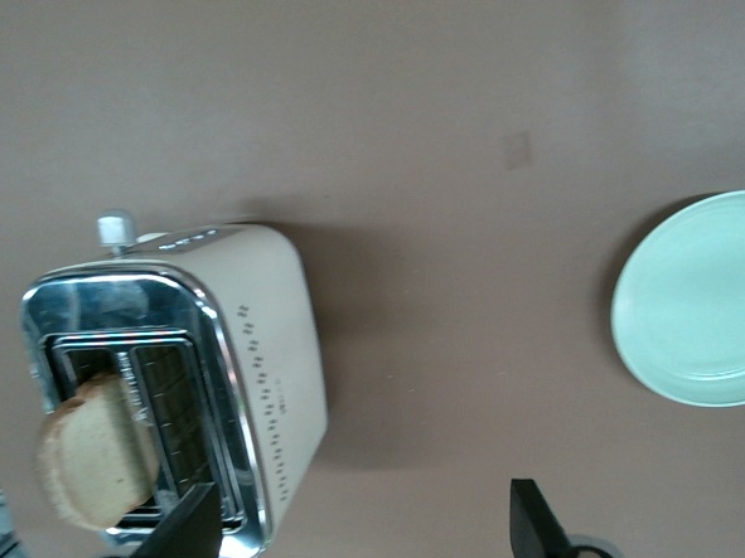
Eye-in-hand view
Is the toaster lost if only the left half of the frame is kept?
=> No
To push the toaster off the nearer of the photo's left and right edges, which side of it do I poke, right or left?
=> Right
